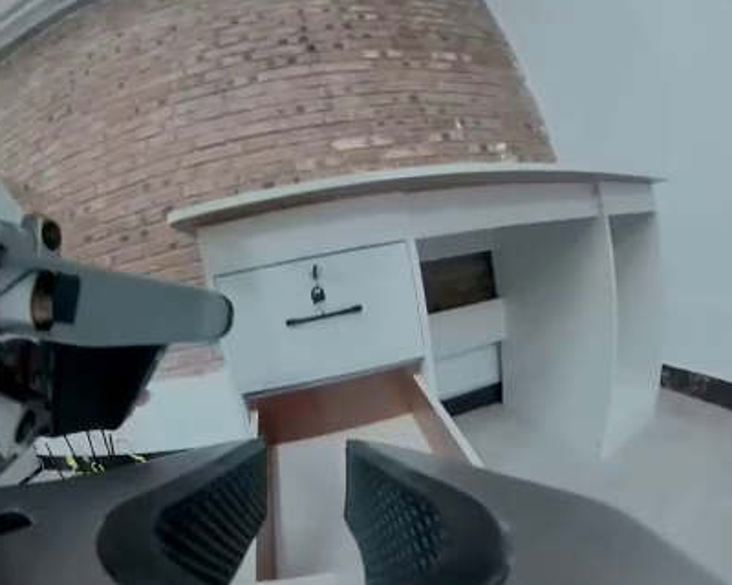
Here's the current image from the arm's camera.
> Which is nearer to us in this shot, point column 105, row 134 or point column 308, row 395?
point column 308, row 395
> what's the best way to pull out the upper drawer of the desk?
grip the black handle and pull straight
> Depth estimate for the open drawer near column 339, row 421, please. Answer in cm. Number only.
45.5
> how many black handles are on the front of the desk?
just one
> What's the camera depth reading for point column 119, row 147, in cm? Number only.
74.0
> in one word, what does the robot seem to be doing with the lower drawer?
opening
